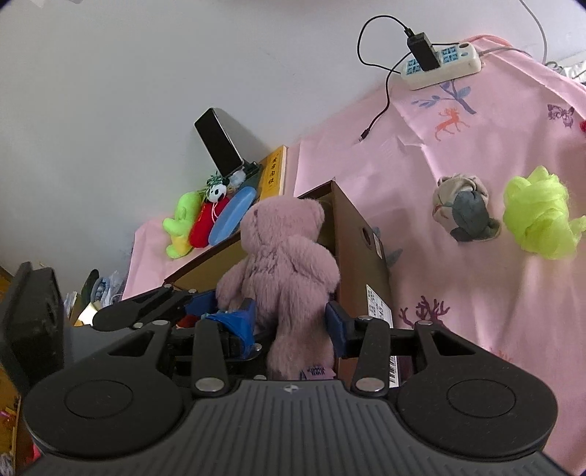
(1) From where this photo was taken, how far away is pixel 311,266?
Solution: 7 inches.
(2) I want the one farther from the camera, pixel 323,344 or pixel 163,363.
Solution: Pixel 323,344.
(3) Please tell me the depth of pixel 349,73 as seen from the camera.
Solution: 20 inches.
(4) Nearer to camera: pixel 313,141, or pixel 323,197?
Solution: Pixel 323,197.
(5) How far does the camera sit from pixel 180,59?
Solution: 19 inches.
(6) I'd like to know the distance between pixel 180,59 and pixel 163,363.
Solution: 25 inches.
